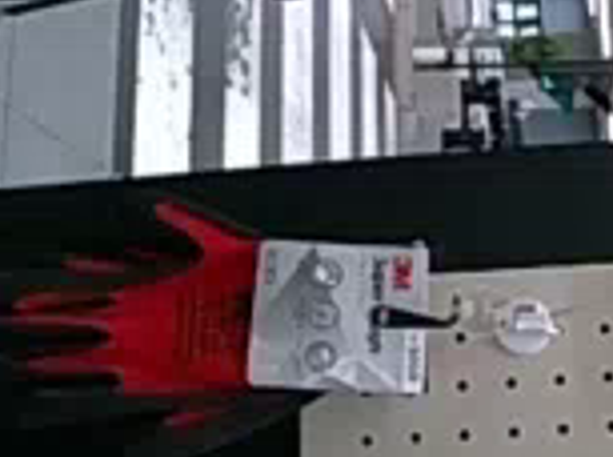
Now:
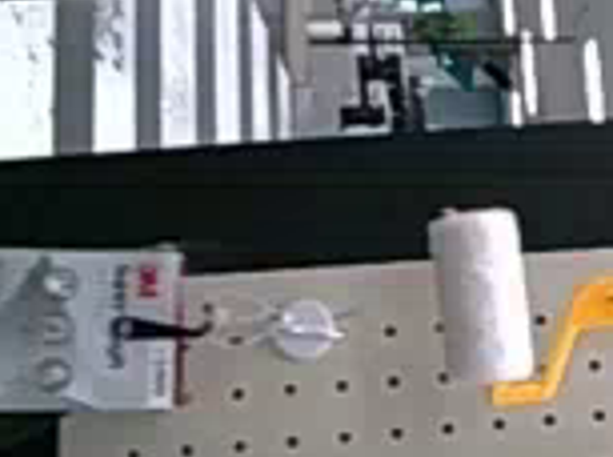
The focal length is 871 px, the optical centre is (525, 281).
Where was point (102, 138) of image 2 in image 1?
[230, 159]
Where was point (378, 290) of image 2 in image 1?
[592, 289]
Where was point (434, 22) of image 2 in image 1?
[531, 45]
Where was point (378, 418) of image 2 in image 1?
[595, 411]
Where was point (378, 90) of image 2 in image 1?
[479, 113]
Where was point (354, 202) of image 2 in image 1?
[564, 206]
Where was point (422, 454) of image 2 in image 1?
out of view
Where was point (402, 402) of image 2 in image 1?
out of view
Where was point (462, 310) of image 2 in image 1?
out of view
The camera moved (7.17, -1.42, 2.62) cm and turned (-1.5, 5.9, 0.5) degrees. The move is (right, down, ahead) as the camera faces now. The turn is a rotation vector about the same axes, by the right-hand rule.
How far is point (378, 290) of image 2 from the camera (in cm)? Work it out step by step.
In image 1: (592, 289)
Lens distortion: small
With the camera's turn undone = (592, 289) rotated by (1.5, -5.9, -0.5) degrees = (502, 266)
Parallax in x = 502 - 378 = 124 px
Pixels from centre = 502 - 525 = -23 px
Depth = (focal length * move right - pixels from centre * move ahead) / parallax = (871 * 7.17 - (-23) * 2.62) / 124 = (6245.07 - (-60.26)) / 124 = 6305.33 / 124 = 50.8 cm
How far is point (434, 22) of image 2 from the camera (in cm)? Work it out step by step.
In image 1: (531, 45)
Lens distortion: small
With the camera's turn undone = (531, 45) rotated by (1.5, -5.9, -0.5) degrees = (439, 19)
Parallax in x = 439 - 434 = 5 px, too small to triangulate
Depth: about 792.2 cm
